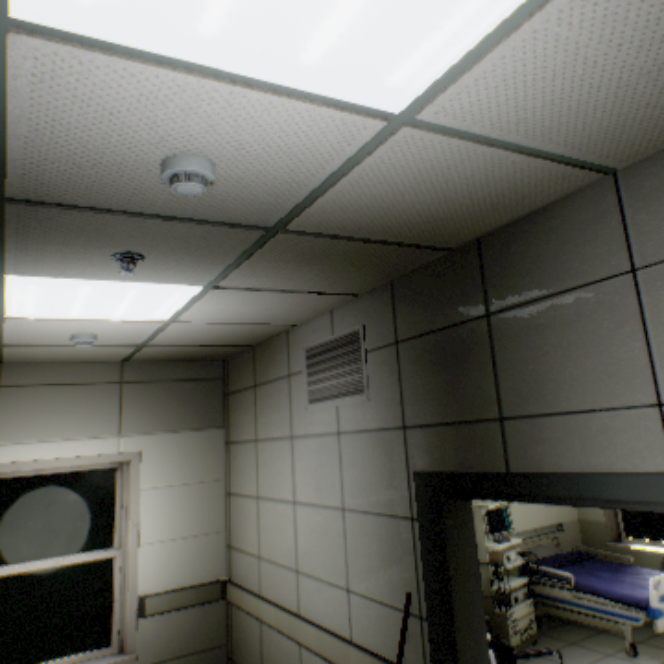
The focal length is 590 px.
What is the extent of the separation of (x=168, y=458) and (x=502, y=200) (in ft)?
15.5

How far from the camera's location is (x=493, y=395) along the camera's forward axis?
108 inches

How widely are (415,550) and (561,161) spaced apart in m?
2.24

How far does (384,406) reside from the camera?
3617mm

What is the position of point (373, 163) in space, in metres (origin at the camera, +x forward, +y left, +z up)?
(1.94, -0.15, 0.58)

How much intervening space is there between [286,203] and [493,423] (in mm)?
1398

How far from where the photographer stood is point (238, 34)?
128 cm

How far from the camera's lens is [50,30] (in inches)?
50.3

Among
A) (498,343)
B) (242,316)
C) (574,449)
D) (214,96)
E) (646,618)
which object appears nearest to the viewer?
(214,96)

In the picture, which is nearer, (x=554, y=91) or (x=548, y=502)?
(x=554, y=91)

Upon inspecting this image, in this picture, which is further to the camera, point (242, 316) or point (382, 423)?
point (242, 316)

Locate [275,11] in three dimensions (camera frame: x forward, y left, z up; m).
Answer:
(1.21, 0.12, 0.68)

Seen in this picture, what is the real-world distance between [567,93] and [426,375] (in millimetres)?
1910

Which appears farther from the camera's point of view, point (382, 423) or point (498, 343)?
point (382, 423)

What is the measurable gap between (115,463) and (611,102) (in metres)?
5.61

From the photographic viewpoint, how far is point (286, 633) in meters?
4.72

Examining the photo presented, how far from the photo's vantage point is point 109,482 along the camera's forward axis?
19.7ft

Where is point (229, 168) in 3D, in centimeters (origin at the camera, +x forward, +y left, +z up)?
(194, 33, 54)

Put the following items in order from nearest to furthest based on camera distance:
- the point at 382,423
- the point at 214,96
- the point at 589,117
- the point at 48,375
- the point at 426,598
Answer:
the point at 214,96, the point at 589,117, the point at 426,598, the point at 382,423, the point at 48,375

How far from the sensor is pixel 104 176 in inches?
77.2

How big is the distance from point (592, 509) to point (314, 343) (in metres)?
5.73

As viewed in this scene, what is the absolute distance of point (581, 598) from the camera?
654 centimetres

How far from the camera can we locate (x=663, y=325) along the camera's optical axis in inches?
77.6
